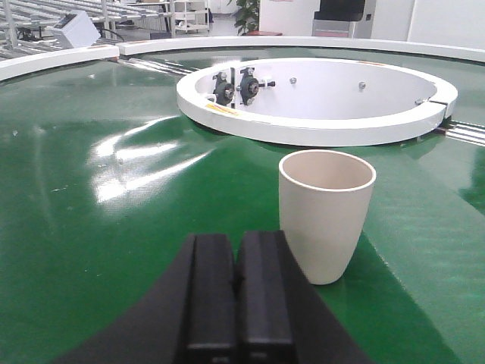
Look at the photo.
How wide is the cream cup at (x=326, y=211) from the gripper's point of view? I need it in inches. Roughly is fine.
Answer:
3 inches
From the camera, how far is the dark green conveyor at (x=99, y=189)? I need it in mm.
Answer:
I'd say 474 millimeters.
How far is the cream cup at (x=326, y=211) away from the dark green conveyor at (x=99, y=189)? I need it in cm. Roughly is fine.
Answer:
Looks like 31 centimeters.
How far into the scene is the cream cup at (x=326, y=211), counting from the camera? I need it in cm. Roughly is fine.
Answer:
Around 28 centimeters.
